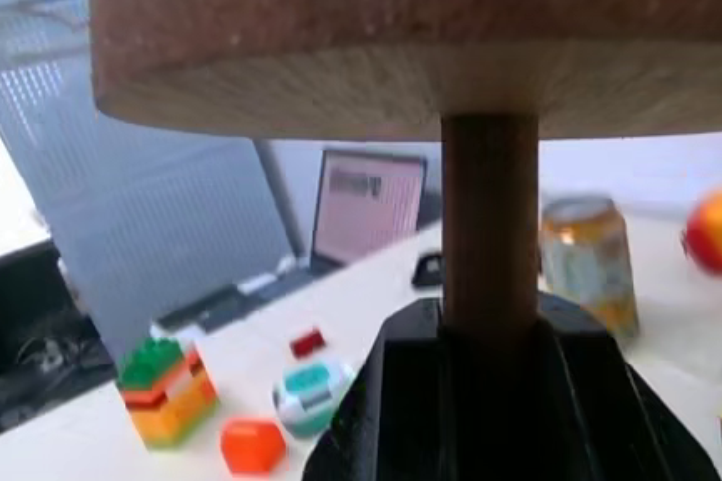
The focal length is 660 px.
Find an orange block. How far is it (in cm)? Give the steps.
Pixel: (249, 441)
Endpoints: (221, 445), (284, 445)
Apparent size = 284 - 221 = 63 px
Real size ~ 4.8 cm
Distance = focal length * real size / apparent size = 660 * 4.8 / 63 = 50.3 cm
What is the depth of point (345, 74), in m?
0.059
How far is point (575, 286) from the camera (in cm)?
49.2
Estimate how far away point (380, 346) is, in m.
0.078
